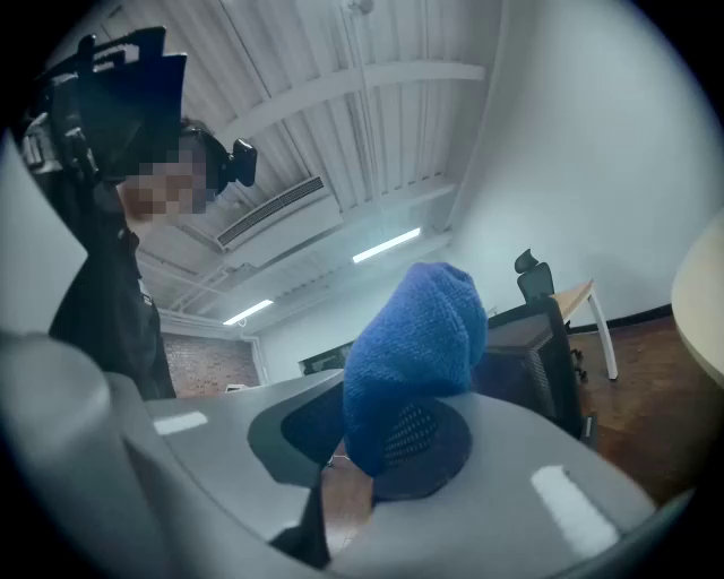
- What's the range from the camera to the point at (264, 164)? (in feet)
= 4.5
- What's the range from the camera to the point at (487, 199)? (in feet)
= 6.3
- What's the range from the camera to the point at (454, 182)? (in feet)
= 7.4
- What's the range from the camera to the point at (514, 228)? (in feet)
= 5.6
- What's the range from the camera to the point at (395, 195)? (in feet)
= 7.8
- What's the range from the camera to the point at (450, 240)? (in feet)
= 11.0
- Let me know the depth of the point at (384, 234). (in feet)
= 10.2
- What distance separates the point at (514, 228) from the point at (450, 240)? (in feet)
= 5.5
